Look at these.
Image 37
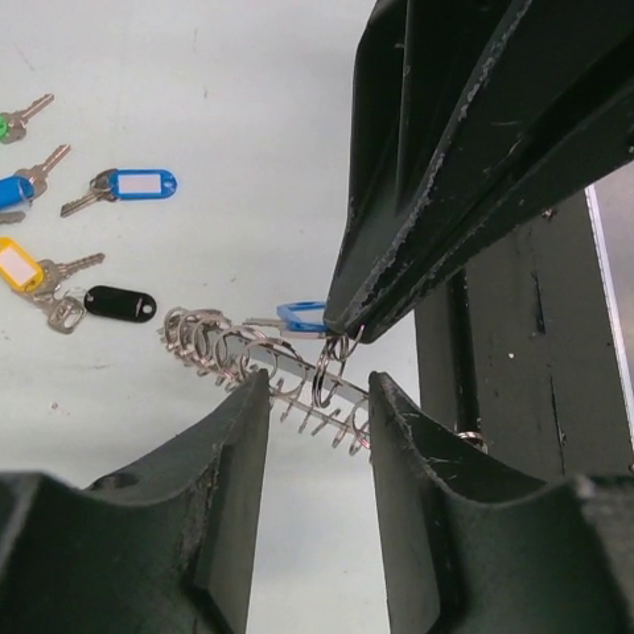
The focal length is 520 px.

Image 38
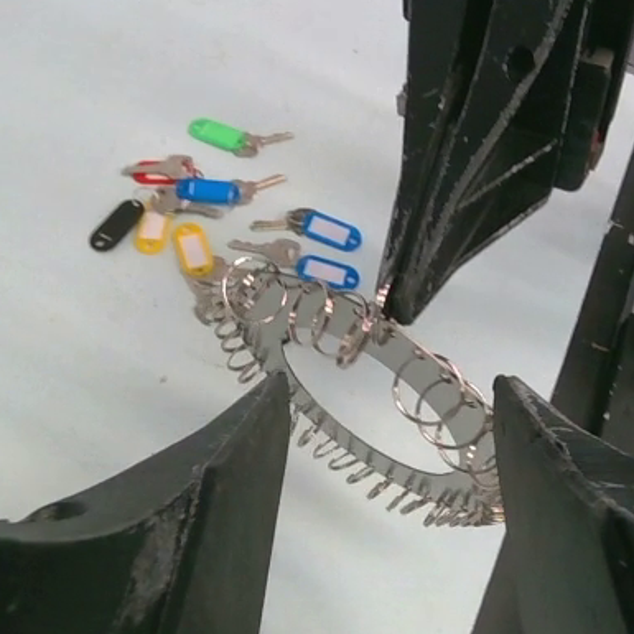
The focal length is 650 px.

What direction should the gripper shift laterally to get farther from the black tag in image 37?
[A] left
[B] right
[B] right
